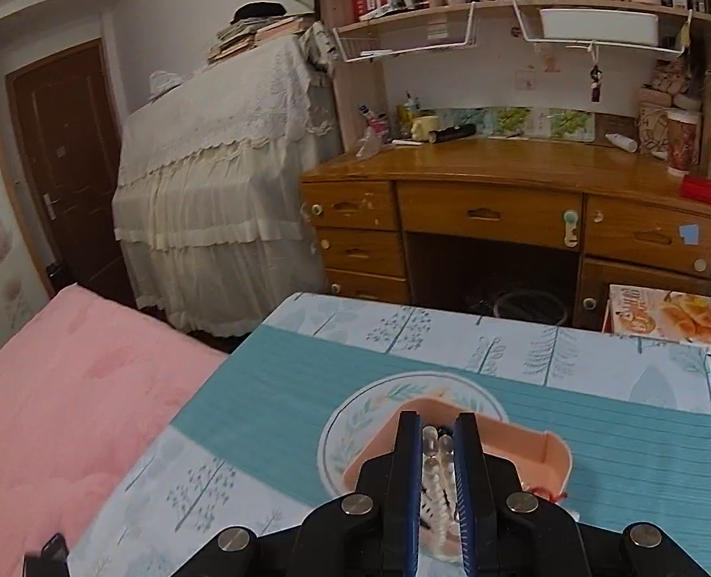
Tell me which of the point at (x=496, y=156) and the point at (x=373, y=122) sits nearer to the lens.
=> The point at (x=496, y=156)
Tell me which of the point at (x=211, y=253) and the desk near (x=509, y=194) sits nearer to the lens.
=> The desk near (x=509, y=194)
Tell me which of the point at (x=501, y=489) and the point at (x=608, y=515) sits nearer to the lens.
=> The point at (x=501, y=489)
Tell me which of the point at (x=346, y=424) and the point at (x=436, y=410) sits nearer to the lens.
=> The point at (x=436, y=410)
